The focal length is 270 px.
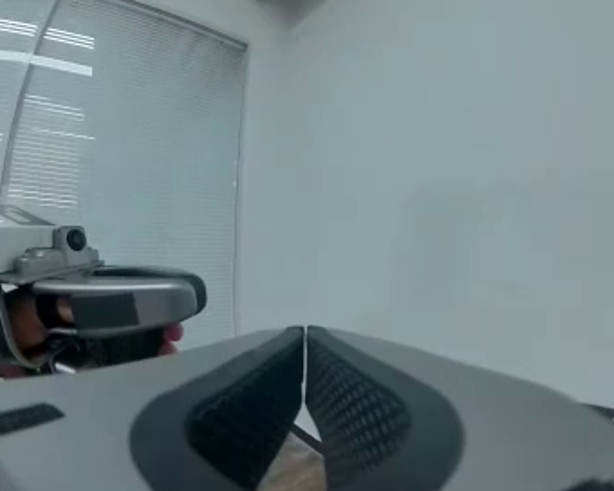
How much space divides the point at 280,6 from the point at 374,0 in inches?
30.23

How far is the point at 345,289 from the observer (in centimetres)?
119.1

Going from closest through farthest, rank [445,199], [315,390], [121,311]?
[315,390]
[121,311]
[445,199]

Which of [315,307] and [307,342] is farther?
[315,307]

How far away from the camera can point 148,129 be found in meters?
1.04

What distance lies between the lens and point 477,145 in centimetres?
77.2

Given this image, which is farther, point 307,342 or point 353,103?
point 353,103

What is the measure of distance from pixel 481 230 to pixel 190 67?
57.50 inches

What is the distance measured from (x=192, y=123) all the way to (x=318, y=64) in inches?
29.82

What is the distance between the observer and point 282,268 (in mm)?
1492

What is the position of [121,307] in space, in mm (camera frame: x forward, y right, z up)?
(141, -106, -39)

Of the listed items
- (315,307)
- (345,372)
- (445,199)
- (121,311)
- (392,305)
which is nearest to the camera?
(345,372)

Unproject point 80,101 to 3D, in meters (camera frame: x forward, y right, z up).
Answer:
(0.832, -0.962, 0.560)

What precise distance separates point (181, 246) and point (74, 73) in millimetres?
921

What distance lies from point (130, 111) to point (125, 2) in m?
0.58

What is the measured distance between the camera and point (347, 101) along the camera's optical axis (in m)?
1.15

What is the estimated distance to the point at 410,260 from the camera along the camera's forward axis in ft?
3.20

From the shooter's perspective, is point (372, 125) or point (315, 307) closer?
point (372, 125)

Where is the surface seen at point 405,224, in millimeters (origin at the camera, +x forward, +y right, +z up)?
(984, 368, 71)

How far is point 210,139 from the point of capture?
1.24 metres

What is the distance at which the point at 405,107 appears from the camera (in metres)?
0.94

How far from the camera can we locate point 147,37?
0.94m

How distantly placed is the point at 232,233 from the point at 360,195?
2.211 feet
